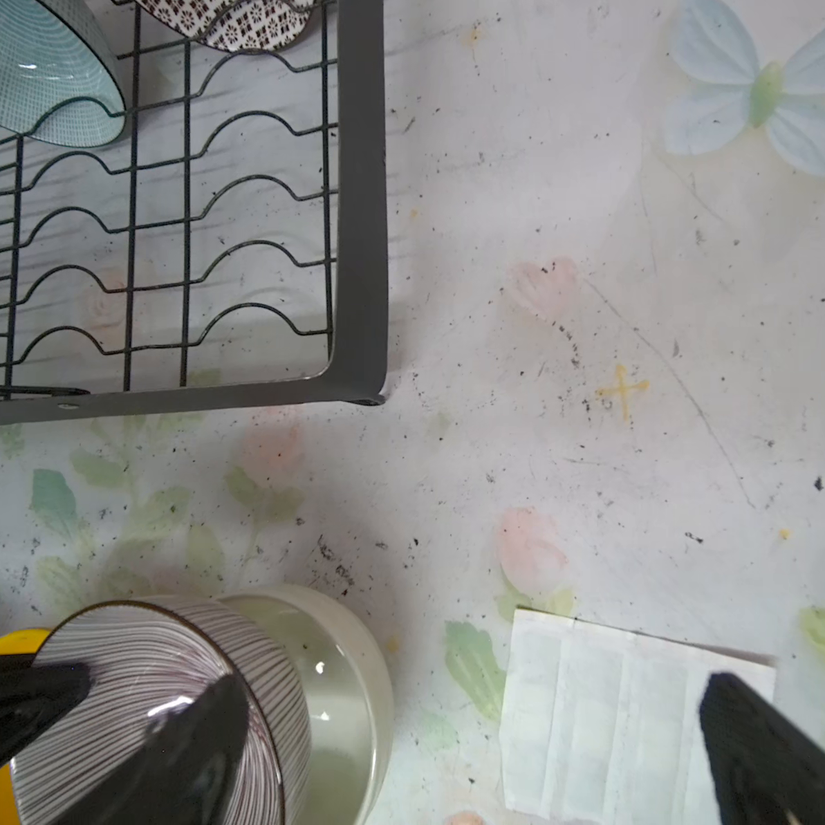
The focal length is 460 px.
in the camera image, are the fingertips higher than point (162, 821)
yes

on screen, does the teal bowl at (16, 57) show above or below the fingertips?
above

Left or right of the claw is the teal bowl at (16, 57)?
left

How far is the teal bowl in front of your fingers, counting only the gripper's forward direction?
28.4 centimetres

